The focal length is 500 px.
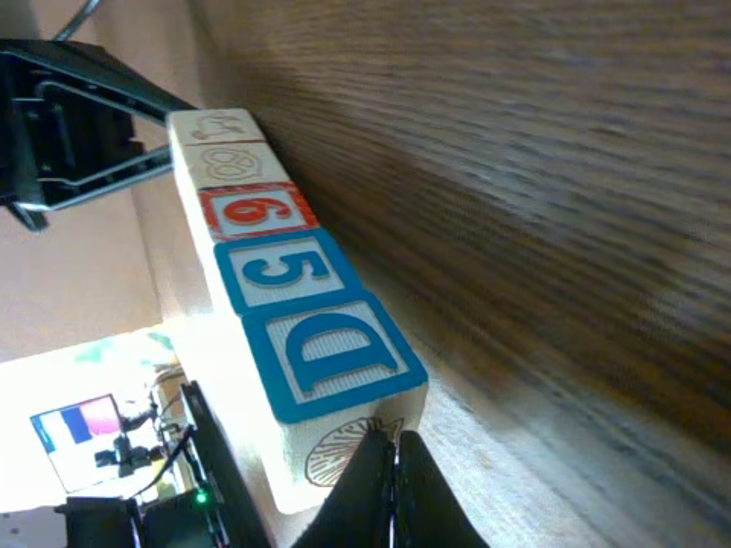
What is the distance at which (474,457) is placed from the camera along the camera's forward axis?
112mm

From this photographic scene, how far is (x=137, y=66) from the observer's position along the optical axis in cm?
43.9

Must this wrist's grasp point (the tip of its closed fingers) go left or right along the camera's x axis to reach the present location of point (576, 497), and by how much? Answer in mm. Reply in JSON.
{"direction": "right", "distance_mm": 33}

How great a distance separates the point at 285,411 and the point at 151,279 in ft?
3.021

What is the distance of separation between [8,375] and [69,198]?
2.785 metres

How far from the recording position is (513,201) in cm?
8.3

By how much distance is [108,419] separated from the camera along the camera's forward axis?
2435mm

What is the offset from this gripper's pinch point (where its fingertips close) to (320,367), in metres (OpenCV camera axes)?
(-0.013, -0.017, 0.000)

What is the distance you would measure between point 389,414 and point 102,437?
2.778 metres

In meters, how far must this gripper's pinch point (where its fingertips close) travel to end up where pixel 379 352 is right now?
0.019

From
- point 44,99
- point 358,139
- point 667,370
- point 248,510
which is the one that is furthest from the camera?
point 248,510

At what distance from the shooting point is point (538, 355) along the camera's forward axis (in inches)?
3.40

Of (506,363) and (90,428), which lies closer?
(506,363)

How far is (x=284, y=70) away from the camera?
0.158 meters

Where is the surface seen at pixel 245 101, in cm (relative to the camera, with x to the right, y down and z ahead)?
(-4.7, -6.9, 19.8)

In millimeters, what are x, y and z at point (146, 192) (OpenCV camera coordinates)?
(-277, -104, 641)

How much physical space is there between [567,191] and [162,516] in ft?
1.696

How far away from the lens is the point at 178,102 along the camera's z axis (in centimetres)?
20.5

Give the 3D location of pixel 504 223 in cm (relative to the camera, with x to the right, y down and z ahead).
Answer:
(2.5, -0.9, 8.6)

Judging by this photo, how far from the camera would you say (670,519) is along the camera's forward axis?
69mm

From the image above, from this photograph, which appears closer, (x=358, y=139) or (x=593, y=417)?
(x=593, y=417)

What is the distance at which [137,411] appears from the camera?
247.2 centimetres

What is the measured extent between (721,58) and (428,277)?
0.229 feet

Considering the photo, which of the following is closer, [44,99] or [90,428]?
[44,99]

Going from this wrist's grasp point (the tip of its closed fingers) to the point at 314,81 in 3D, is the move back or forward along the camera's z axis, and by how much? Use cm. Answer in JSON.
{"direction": "forward", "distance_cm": 4.6}

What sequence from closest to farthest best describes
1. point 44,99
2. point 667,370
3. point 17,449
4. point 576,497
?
point 667,370
point 576,497
point 44,99
point 17,449

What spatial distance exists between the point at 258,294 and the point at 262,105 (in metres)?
0.100
